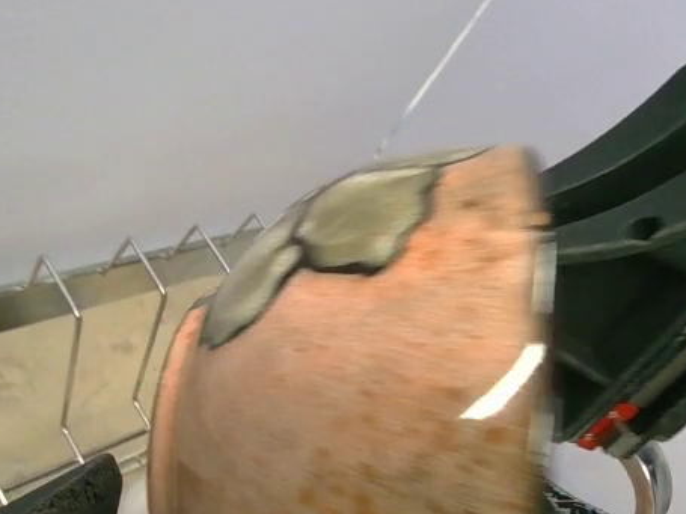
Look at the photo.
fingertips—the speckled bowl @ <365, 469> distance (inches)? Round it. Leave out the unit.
3
